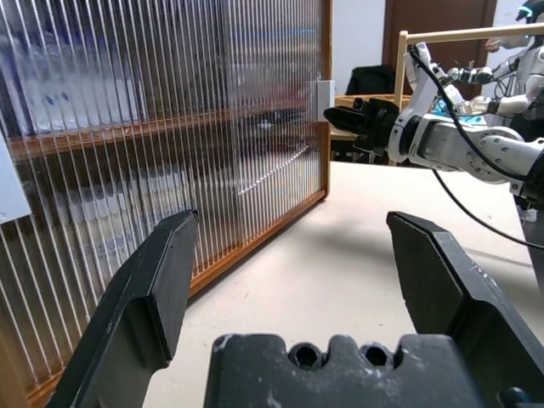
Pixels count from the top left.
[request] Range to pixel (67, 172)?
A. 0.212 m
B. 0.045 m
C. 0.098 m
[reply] A
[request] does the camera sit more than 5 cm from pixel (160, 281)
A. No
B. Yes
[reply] B
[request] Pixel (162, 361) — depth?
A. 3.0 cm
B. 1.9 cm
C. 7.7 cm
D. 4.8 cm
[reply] C
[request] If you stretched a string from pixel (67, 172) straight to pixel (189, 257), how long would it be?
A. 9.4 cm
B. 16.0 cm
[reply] B
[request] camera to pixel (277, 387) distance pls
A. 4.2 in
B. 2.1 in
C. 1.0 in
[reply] B
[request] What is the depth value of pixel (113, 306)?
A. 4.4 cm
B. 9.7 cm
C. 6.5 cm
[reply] C
